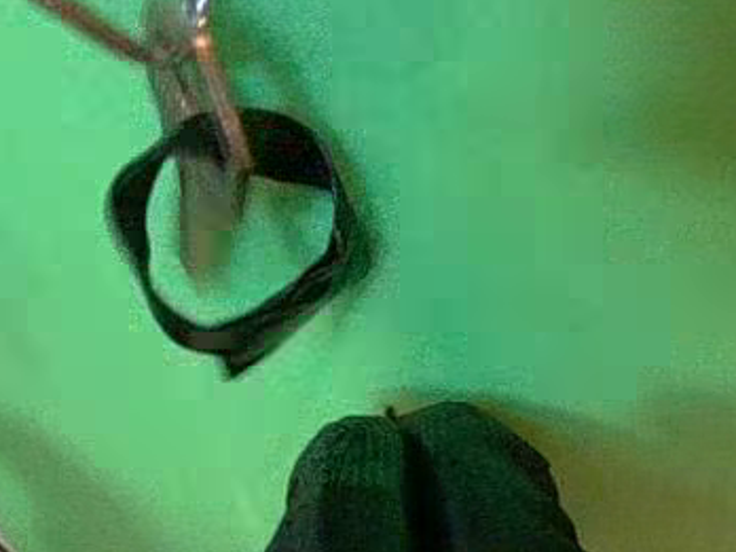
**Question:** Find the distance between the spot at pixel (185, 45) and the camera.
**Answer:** 8.9 centimetres

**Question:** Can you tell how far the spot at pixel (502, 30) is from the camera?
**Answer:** 7.3 centimetres

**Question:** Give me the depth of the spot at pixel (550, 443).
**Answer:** 9.7 centimetres

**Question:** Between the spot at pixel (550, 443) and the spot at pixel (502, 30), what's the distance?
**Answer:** 4.7 centimetres

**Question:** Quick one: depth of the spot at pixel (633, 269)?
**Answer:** 7.8 centimetres

